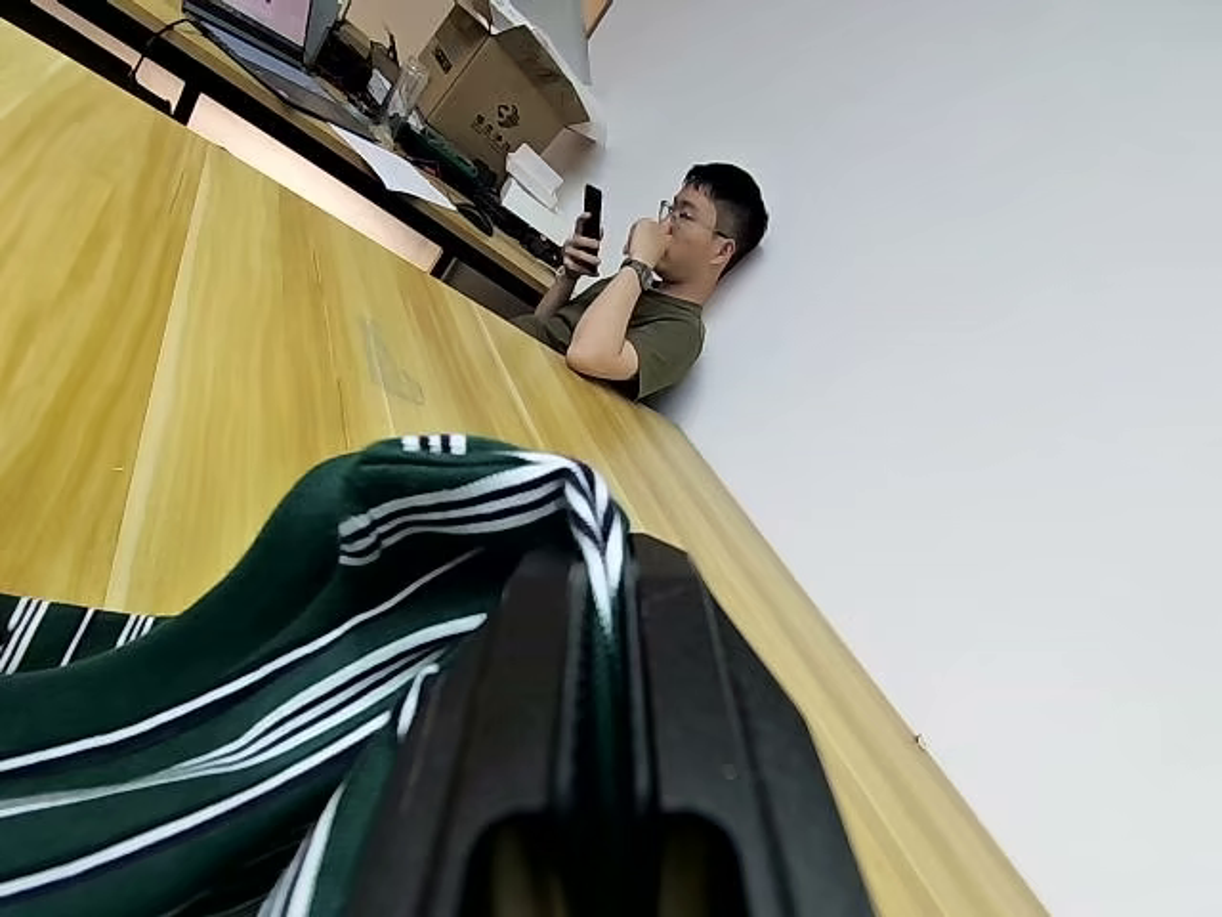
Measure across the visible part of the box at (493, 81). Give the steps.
Real size ~ 32.5 cm
Edges: (431, 126), (545, 45)
Size in pixels = sqrt((545 - 431)**2 + (126 - 45)**2) = 140 px
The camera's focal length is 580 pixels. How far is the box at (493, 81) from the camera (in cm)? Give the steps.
Depth = focal length * real size / size in pixels = 580 * 32.5 / 140 = 134.6 cm
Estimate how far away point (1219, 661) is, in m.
0.563
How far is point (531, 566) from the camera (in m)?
0.079
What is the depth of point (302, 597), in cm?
11.5
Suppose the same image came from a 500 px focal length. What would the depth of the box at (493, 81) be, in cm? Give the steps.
Depth = focal length * real size / size in pixels = 500 * 32.5 / 140 = 116.1 cm
